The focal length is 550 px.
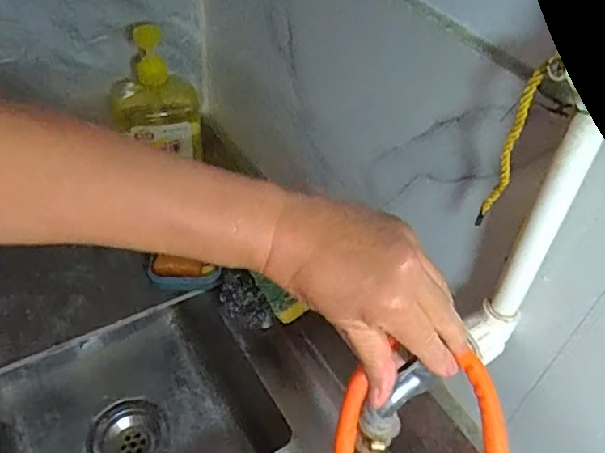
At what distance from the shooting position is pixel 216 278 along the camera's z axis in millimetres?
709

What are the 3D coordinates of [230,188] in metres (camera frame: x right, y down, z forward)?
(-0.041, -0.021, 0.312)

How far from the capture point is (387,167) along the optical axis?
20.06 inches

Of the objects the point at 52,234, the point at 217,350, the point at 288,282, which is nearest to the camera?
the point at 52,234

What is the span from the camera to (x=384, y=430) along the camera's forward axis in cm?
39.1

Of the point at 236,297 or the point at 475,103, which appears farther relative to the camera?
the point at 236,297

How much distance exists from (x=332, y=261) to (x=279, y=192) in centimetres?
5.2

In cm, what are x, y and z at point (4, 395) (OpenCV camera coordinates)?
(-42.8, 24.2, 78.7)

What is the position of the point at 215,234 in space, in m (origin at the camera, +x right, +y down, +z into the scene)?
(-0.048, 0.005, 0.303)

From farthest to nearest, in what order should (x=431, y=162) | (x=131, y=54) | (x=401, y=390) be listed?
1. (x=131, y=54)
2. (x=431, y=162)
3. (x=401, y=390)

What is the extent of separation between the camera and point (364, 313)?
0.310 meters

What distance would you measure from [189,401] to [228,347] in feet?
0.331

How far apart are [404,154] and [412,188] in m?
0.031

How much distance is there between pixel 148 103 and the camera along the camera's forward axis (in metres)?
0.739

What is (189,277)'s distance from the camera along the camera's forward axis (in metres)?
0.708

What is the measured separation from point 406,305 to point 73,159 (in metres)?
0.191

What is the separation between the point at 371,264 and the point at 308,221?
45mm

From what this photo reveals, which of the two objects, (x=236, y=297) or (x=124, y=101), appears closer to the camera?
(x=236, y=297)

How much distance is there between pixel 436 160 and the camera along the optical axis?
44.9 cm

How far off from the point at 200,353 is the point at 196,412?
86mm

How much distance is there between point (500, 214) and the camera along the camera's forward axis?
1.291ft

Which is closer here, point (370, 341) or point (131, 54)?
point (370, 341)

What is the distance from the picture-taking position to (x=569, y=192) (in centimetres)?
32.3
